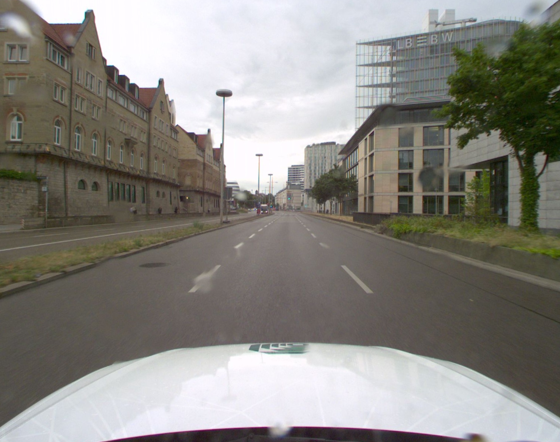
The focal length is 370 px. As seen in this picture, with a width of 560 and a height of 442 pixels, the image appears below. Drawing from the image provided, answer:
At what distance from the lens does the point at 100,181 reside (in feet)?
132

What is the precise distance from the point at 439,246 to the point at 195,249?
27.7 feet

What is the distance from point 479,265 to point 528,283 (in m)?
1.97

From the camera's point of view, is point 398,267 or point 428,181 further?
point 428,181

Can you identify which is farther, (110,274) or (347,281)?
(110,274)

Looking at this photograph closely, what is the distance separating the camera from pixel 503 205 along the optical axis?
2658 centimetres

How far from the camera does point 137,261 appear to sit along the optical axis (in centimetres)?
1037

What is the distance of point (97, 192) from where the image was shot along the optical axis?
130 ft

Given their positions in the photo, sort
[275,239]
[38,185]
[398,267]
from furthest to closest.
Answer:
[38,185], [275,239], [398,267]

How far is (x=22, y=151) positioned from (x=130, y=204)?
1771 centimetres

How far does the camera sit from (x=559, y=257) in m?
7.08

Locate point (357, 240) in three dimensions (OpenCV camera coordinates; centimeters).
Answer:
(351, 84, 1679)

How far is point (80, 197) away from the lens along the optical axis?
36448mm

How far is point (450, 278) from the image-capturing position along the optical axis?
7.66 m

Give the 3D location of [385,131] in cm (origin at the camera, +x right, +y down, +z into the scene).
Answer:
(1740, -1475, 6037)

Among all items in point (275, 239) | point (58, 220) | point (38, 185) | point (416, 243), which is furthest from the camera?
point (38, 185)

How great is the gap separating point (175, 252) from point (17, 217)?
23273 millimetres

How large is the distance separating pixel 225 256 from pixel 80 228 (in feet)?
75.5

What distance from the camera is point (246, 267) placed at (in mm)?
9301

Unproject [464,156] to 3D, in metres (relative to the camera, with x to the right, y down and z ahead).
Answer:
(14.99, -5.24, 29.86)

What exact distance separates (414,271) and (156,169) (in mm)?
54311

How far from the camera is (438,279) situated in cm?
770

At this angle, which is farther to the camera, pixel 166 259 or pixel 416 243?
pixel 416 243
